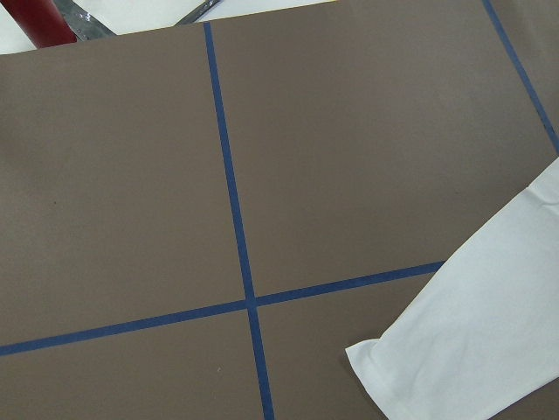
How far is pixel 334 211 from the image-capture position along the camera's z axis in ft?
1.550

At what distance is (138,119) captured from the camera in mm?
521

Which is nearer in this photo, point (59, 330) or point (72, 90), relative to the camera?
point (59, 330)

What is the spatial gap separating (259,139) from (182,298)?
0.696ft

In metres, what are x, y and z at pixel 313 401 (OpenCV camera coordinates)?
(0.033, 0.187, 0.402)

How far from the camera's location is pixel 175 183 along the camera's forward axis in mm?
488

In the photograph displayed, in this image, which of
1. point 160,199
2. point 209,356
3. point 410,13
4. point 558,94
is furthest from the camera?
point 410,13

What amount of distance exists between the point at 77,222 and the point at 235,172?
193 mm

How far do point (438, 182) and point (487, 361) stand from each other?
0.201m

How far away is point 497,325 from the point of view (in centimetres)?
42.2

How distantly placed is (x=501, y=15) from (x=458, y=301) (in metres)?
0.417

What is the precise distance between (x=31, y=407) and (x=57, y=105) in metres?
0.360

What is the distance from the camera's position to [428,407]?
0.397 meters

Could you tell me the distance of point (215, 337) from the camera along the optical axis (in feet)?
1.397

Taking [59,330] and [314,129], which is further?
[314,129]

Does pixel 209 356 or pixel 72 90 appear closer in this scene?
pixel 209 356

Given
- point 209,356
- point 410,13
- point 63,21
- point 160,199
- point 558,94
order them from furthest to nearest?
point 63,21 > point 410,13 > point 558,94 > point 160,199 > point 209,356

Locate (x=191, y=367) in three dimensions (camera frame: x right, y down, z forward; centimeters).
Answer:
(-9.0, 15.9, 41.6)

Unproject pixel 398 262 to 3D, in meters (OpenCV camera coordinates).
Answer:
(0.131, 0.056, 0.450)

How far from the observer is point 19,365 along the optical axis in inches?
16.52

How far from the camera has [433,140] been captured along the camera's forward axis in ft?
1.647

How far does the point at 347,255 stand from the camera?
17.87 inches
